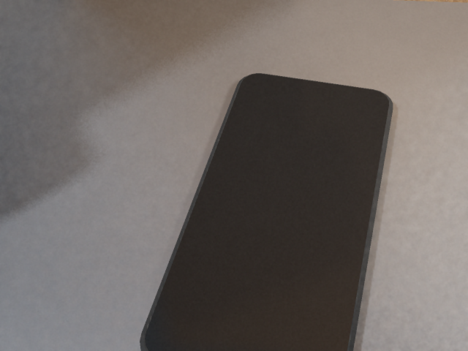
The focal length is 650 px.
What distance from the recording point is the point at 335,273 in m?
0.233

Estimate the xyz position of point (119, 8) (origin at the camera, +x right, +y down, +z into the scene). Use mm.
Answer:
(-62, -91, 352)

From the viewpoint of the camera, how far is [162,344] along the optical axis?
0.218 m

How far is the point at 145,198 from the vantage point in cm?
26.9

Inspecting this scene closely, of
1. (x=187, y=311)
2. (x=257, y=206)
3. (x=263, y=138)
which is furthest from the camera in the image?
(x=263, y=138)

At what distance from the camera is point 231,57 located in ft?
1.057

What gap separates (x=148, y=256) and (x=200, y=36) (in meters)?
0.133

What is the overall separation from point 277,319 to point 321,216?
4.6 cm

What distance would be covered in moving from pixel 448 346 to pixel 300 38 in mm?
171

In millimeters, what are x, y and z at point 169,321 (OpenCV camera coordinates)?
(-22, 50, 224)

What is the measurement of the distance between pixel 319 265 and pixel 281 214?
1.04 inches

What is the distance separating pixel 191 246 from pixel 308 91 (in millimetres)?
95

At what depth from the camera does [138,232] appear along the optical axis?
0.846 ft

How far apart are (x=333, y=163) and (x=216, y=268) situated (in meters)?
0.067

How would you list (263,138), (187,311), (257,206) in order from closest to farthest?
1. (187,311)
2. (257,206)
3. (263,138)

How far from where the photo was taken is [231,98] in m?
0.304

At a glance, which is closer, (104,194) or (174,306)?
(174,306)

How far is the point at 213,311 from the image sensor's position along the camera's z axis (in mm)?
225

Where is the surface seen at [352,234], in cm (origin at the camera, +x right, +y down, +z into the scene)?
(4.4, 2.2, 24.3)

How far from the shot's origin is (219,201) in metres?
0.256

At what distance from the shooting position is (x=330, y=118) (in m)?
0.281

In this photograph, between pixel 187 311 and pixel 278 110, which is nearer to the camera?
pixel 187 311

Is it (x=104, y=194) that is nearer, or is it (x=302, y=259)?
(x=302, y=259)
